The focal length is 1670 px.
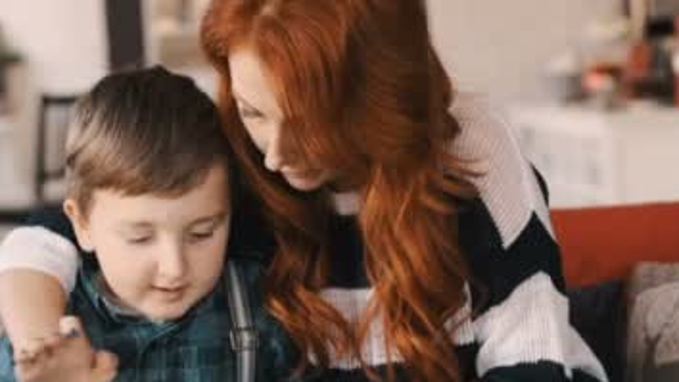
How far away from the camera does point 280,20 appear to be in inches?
69.3

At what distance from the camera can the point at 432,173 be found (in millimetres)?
1839

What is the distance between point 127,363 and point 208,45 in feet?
1.24

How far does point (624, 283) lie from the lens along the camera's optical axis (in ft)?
7.76

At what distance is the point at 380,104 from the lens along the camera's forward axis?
5.89 ft

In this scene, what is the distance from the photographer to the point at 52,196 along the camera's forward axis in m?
7.59

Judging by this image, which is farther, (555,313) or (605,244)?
(605,244)

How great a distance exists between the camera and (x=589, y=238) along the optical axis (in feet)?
8.14

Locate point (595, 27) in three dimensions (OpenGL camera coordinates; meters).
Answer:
(0.90, 0.57, -5.91)

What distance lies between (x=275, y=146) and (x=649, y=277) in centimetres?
74

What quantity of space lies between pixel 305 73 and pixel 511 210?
0.29m

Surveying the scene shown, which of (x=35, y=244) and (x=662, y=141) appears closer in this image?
(x=35, y=244)

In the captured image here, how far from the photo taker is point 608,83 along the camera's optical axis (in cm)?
525

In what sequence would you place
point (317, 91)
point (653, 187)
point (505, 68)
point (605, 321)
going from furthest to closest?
1. point (505, 68)
2. point (653, 187)
3. point (605, 321)
4. point (317, 91)

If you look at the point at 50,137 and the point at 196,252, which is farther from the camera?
the point at 50,137

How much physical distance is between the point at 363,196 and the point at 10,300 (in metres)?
0.41

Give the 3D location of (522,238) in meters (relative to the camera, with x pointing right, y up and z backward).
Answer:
(0.20, -0.05, -1.86)

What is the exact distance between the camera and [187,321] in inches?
75.7

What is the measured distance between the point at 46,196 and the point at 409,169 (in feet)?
19.4

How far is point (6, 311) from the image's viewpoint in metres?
1.82

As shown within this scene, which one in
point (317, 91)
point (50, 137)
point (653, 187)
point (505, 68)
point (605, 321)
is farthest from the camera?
point (50, 137)

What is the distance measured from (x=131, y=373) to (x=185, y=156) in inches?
10.7

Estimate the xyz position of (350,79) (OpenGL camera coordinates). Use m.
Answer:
(0.01, 0.12, -1.78)
